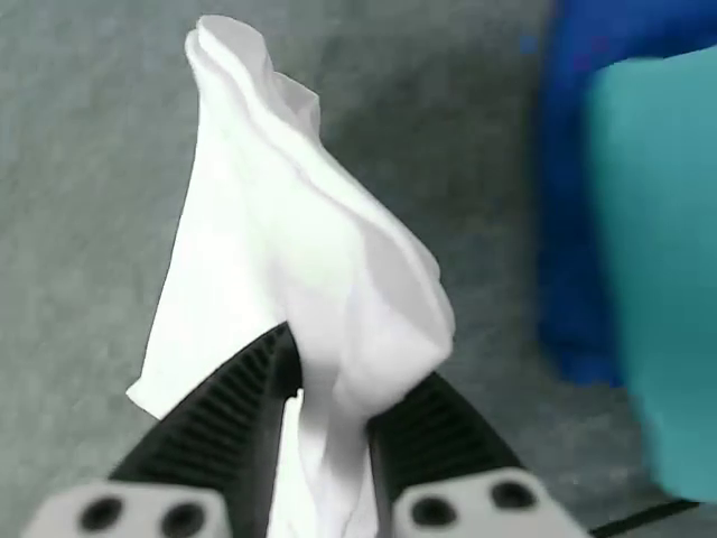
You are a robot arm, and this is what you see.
1. So how far is the spot at pixel [606, 307] from the blue shirt near [571, 224]? Answer in a sentence.
That's roughly 3.1cm.
2. Is the blue shirt near [571, 224] further back in the scene than the spot at pixel [301, 380]?
Yes.
3. what is distance of the spot at pixel [236, 371] to the camera
Tell me briefly.
10.5cm from the camera.
4. Length of the straight line joining the spot at pixel [236, 371] and the spot at pixel [72, 52]? Answer in a sentence.
That's roughly 26.5cm.
5. depth of the spot at pixel [279, 374]
Tell me briefly.
11.0cm from the camera.
6. Quick one: depth of the spot at pixel [72, 52]? Answer in a sentence.
The spot at pixel [72, 52] sits about 28.6cm away.
